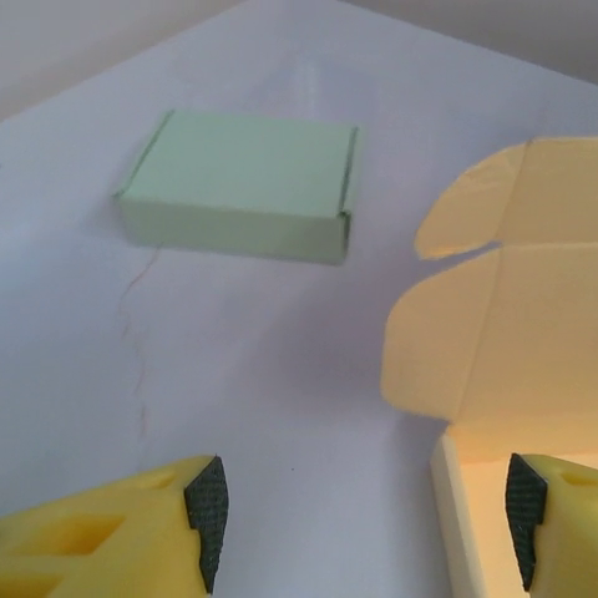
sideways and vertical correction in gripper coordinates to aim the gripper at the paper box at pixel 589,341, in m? Right 0.090 m, then down 0.028 m
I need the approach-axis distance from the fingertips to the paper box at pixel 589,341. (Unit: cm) 10.0 cm
